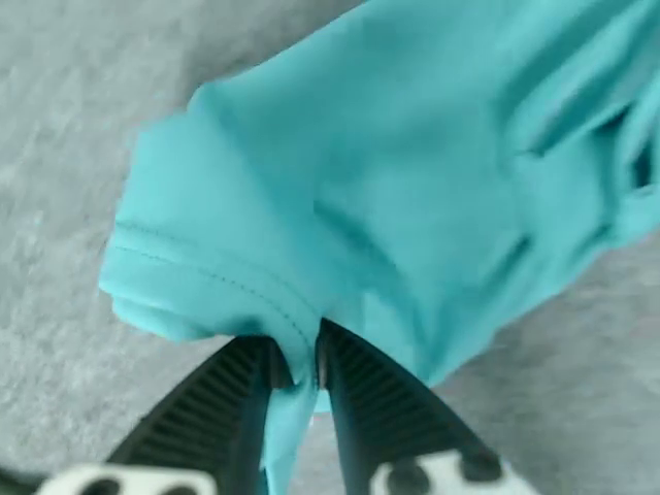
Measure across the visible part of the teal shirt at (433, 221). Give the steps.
Real size ≈ 13.4 cm
Opposite edges: (304, 41), (506, 322)
Apparent size = √((506 − 304)² + (322 − 41)²) = 346 px
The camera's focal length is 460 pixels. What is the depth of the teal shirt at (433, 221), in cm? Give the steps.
Distance = focal length × real size / apparent size = 460 × 13.4 / 346 = 17.8 cm
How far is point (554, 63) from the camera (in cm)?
16.6
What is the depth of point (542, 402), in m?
0.21
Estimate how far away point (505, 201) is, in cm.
17.6
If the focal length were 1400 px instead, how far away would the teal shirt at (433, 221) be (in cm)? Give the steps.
Distance = focal length × real size / apparent size = 1400 × 13.4 / 346 = 54.2 cm
